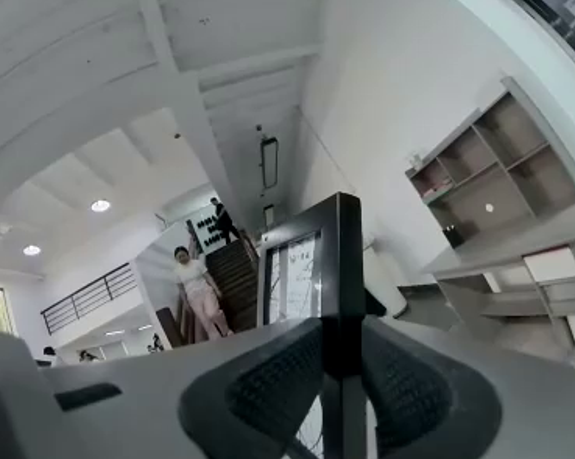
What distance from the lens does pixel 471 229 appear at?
1.223 metres

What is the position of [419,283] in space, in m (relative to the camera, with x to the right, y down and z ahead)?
(1.292, 0.576, 2.088)

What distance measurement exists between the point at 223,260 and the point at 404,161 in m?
5.102

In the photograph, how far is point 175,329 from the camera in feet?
9.468

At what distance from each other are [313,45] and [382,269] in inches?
87.40

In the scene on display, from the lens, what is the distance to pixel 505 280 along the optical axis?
1128 mm

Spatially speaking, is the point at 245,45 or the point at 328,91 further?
the point at 328,91

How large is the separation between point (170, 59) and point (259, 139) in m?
1.720

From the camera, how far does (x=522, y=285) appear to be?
1006 mm

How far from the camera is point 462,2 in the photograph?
0.586m

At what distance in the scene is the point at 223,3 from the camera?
123.7cm

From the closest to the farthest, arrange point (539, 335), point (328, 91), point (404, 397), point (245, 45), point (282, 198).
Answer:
point (404, 397) < point (539, 335) < point (245, 45) < point (328, 91) < point (282, 198)

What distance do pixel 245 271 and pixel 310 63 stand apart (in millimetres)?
4236

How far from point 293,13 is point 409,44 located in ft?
3.538

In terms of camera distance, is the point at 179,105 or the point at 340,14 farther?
the point at 179,105

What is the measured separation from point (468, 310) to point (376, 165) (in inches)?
53.10

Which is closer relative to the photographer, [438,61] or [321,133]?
[438,61]

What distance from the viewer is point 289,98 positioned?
2504 mm

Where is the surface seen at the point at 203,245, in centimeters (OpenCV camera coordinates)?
(-219.8, 41.9, 621.7)

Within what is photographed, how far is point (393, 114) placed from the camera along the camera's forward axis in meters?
1.390

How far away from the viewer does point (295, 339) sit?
0.298 feet

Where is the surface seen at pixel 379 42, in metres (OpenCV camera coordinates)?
(0.544, -1.216, 1.166)

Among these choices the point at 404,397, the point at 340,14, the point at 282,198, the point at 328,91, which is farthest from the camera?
the point at 282,198
